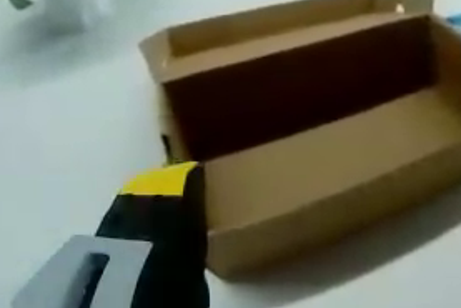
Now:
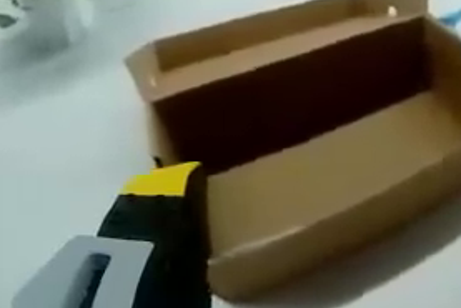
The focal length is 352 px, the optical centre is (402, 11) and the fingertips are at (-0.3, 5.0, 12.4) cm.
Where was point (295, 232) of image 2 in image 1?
[293, 209]
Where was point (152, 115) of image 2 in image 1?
[162, 95]
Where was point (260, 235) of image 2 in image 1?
[261, 215]
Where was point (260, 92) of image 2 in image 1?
[268, 79]
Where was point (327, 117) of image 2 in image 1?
[332, 107]
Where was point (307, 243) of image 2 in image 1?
[306, 225]
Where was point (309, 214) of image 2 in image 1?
[310, 198]
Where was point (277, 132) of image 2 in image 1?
[282, 118]
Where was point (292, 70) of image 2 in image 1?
[299, 60]
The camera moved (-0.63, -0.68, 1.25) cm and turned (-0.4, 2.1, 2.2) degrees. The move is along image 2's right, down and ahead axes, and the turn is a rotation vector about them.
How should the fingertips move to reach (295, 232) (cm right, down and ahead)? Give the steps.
Match in image 1: (293, 209)
Lens distortion: too large to triangulate
Depth ≈ 16.7 cm
Right of the camera ≈ -6.2 cm
Down from the camera ≈ 12.7 cm
From the fingertips = (right, down, depth) - fingertips = (-6.2, 12.7, 16.7) - (-0.3, 5.0, 12.4) = (-5.9, 7.7, 4.3) cm
Between the fingers? no
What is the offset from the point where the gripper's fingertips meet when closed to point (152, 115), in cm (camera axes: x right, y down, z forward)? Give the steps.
Match in image 1: (162, 95)
Lens distortion: too large to triangulate
Depth ≈ 21.9 cm
Right of the camera ≈ -19.9 cm
Down from the camera ≈ 8.3 cm
From the fingertips = (right, down, depth) - fingertips = (-19.9, 8.3, 21.9) - (-0.3, 5.0, 12.4) = (-19.6, 3.3, 9.5) cm
Between the fingers? no
